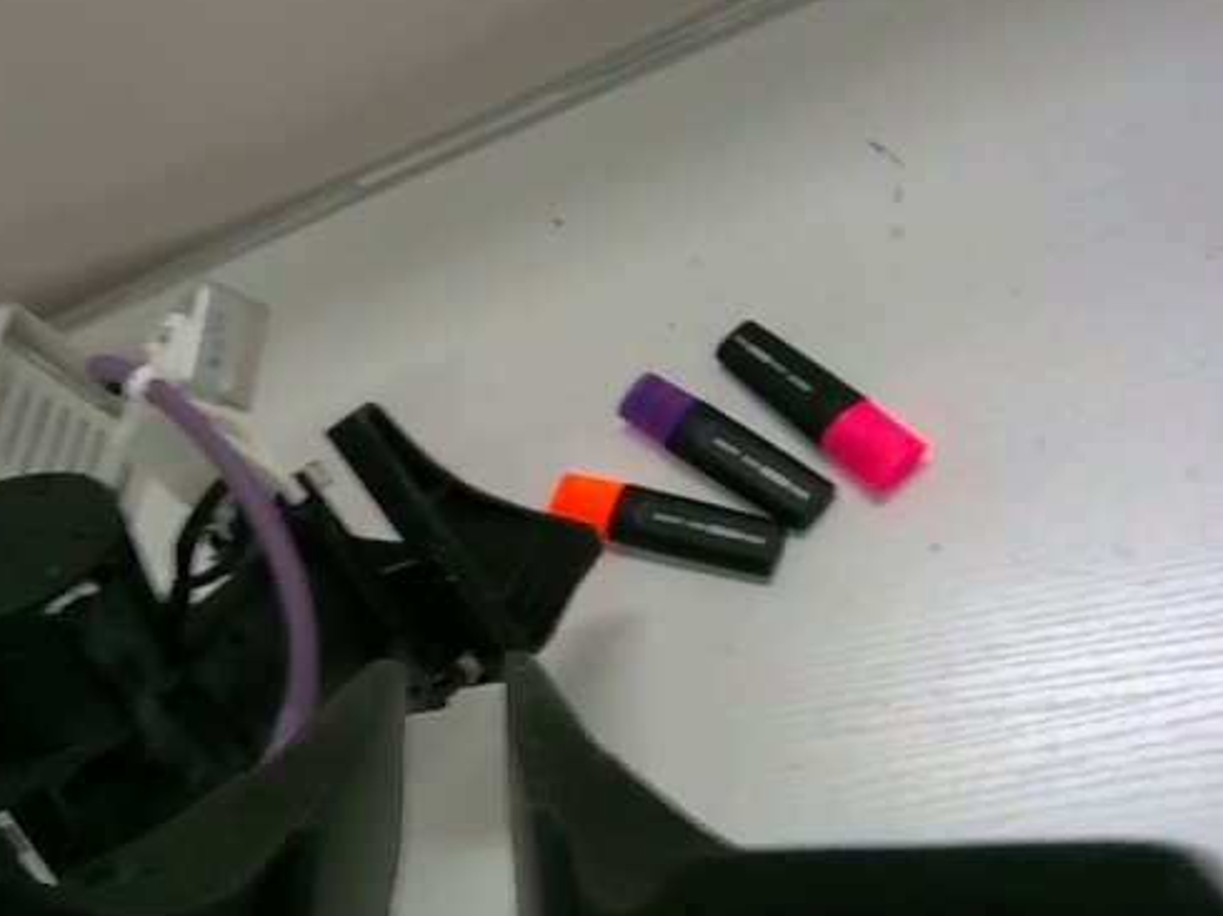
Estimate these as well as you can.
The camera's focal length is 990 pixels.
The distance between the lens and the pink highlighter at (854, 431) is thirty-nine centimetres.
